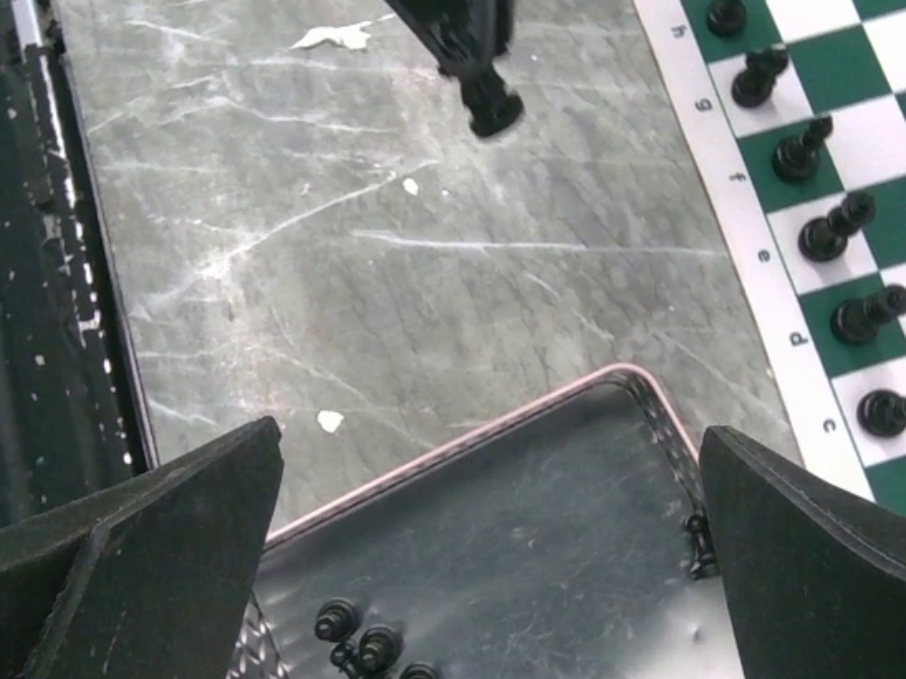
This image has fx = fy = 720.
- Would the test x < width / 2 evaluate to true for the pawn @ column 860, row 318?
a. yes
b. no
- b
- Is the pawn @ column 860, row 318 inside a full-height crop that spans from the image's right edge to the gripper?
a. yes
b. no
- a
